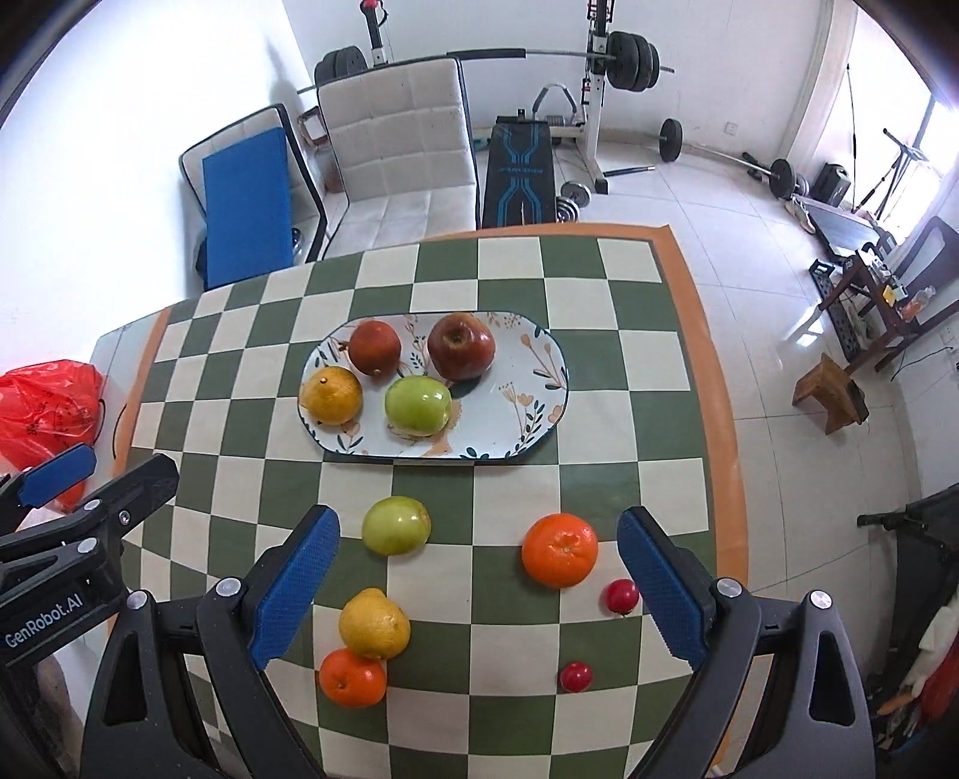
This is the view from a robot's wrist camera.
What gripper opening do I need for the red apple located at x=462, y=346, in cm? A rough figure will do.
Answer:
about 6 centimetres
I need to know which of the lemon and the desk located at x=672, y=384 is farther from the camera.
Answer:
the desk
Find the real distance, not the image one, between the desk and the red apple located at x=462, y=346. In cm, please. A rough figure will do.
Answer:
about 23 centimetres
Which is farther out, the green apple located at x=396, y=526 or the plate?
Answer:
the plate
